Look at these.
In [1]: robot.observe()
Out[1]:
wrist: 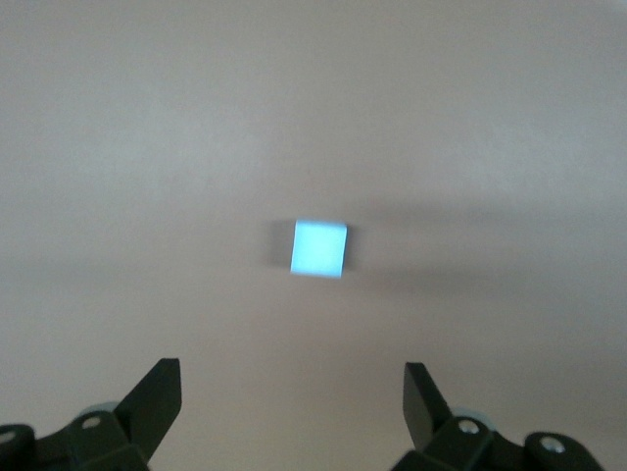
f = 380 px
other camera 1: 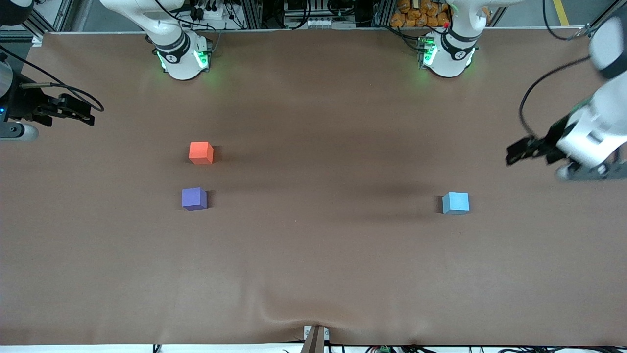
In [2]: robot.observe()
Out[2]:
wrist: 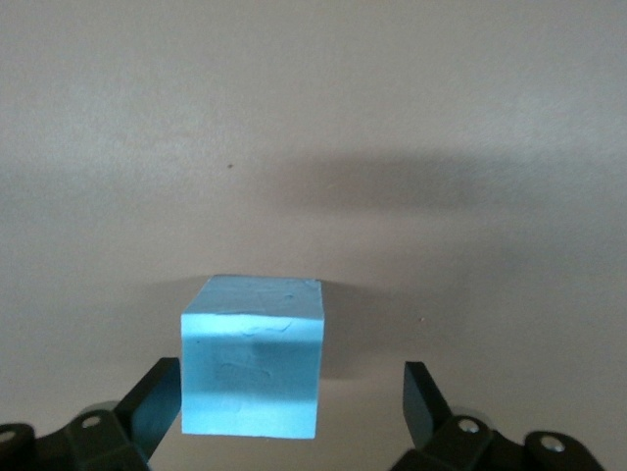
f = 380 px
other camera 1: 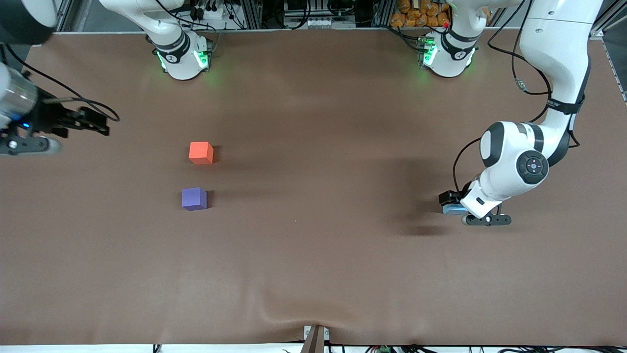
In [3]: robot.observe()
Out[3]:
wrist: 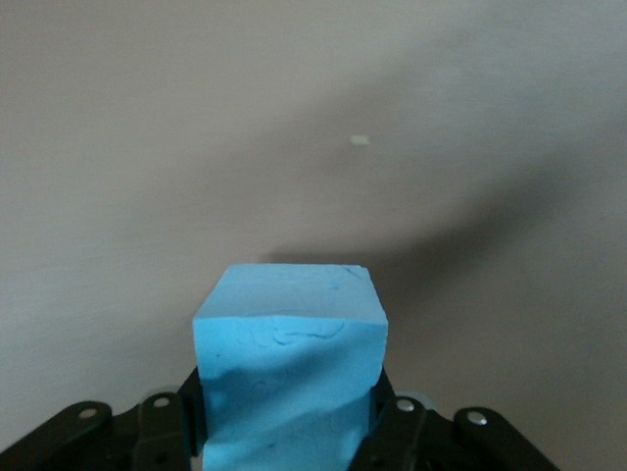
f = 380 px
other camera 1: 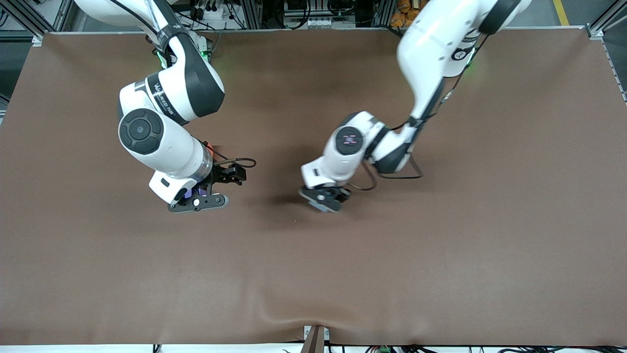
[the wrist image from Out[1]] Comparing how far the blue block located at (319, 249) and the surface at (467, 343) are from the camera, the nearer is the blue block located at (319, 249).
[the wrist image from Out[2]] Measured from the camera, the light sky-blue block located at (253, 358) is 6 in away.
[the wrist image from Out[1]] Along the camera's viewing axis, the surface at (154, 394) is 5 in out.
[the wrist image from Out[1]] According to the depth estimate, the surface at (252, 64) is 19 in from the camera.
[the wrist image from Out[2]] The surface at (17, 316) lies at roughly 9 in from the camera.
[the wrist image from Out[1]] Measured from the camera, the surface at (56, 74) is 19 in away.
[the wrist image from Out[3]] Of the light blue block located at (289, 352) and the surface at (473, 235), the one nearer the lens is the light blue block located at (289, 352).
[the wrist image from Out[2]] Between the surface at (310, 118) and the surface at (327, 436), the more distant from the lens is the surface at (327, 436).
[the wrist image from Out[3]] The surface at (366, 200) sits 8 in from the camera.
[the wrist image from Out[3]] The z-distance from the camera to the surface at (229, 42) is 8 in.
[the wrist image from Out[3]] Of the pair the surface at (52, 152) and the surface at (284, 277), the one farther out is the surface at (52, 152).
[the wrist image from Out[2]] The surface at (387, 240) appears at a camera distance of 9 in.
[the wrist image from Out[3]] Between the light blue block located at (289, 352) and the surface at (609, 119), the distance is 9 in.
